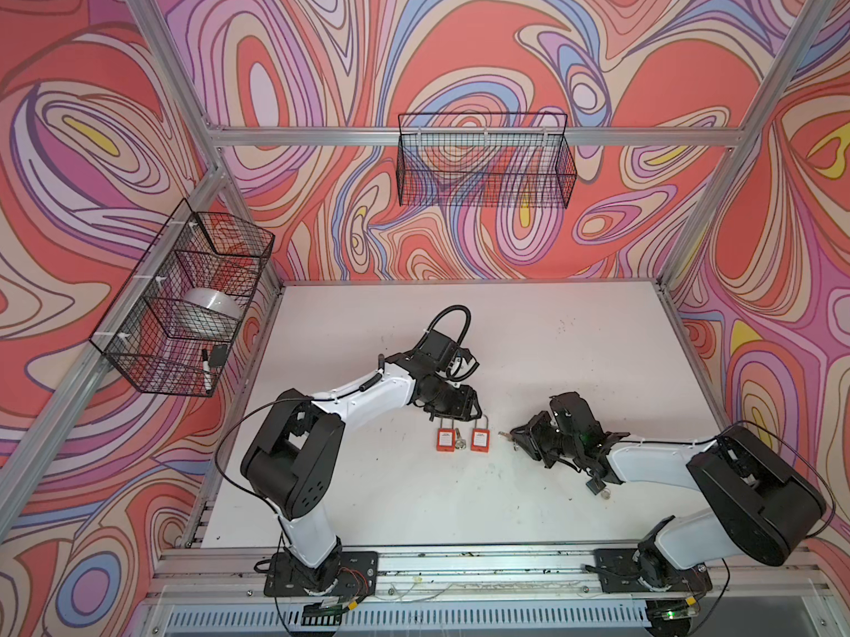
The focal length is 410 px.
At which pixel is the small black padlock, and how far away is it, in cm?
(596, 485), 85.0 cm
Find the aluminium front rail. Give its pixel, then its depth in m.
(213, 575), 0.753 m
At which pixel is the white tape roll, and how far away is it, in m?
(215, 314), 0.716 m
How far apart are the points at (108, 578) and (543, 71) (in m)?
1.209
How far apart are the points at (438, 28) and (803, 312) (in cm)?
89.3
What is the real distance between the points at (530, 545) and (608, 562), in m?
0.142
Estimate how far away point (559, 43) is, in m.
0.824
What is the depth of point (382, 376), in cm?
60.4
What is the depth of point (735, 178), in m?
0.988
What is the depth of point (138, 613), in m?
0.703
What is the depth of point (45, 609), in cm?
54.6
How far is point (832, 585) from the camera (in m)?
0.734
